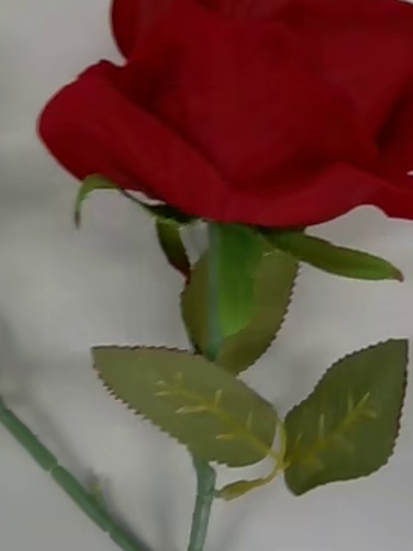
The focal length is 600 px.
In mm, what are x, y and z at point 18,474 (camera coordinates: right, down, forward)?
(-70, 74, 220)

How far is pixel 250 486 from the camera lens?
21.0 centimetres

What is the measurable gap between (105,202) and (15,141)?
0.03 m

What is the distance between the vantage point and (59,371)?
0.670 ft

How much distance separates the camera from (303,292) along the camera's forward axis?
0.610 feet

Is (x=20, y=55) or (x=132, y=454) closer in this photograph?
(x=20, y=55)

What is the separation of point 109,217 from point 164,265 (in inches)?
0.89

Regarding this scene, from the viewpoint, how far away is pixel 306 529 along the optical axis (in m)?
0.21

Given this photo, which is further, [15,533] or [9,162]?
[15,533]

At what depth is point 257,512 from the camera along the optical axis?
214mm

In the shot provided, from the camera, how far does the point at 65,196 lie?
0.18m

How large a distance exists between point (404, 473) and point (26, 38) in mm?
184

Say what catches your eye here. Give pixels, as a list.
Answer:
- outermost rose [253, 73]

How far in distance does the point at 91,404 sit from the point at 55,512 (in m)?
0.05

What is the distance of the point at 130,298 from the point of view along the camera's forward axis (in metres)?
0.19

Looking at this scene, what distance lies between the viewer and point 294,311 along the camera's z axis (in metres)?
0.19

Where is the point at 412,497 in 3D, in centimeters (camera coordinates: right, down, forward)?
(7.2, 7.7, 20.5)
